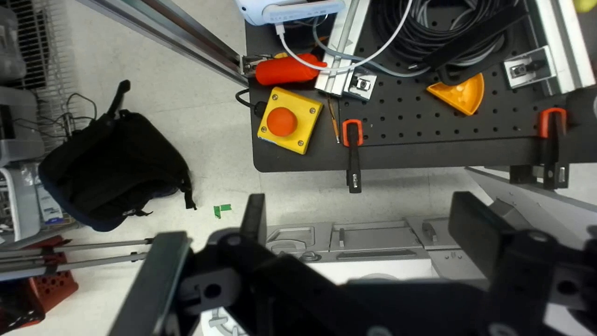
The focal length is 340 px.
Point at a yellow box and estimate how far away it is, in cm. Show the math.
Position in the image: (305, 108)
Edges: (279, 145), (298, 95)
Apparent span = √((298 - 279)² + (145 - 95)²) = 53 px
Actual span ≈ 7.7 cm
Distance = focal length × actual span / apparent span = 340 × 7.7 / 53 = 49.4 cm
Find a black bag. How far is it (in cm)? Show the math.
Position in the image: (117, 167)
Edges: (65, 211), (166, 140)
Apparent span = √((166 - 65)² + (211 - 140)²) = 123 px
Actual span ≈ 42.2 cm
Distance = focal length × actual span / apparent span = 340 × 42.2 / 123 = 116.7 cm
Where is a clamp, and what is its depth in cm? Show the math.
Position in the image: (351, 125)
Edges: (352, 119), (355, 192)
Apparent span = √((355 - 352)² + (192 - 119)²) = 73 px
Actual span ≈ 10.9 cm
Distance = focal length × actual span / apparent span = 340 × 10.9 / 73 = 50.8 cm
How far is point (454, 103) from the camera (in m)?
0.483
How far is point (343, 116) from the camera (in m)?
0.521
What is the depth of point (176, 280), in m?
0.094
